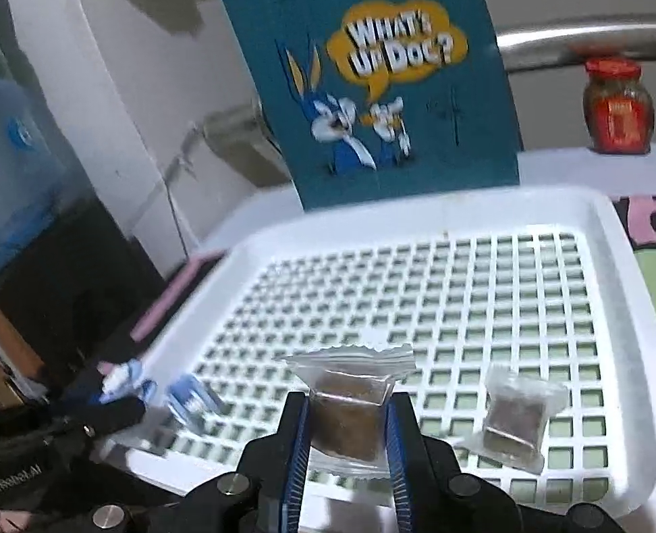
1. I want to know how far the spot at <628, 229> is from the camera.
25.2 centimeters
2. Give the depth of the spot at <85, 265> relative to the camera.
49.5 centimeters
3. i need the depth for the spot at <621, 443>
13.2 centimeters
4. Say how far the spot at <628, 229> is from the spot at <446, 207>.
14.7 centimeters
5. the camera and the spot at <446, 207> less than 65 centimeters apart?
yep
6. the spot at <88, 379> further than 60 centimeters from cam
nope
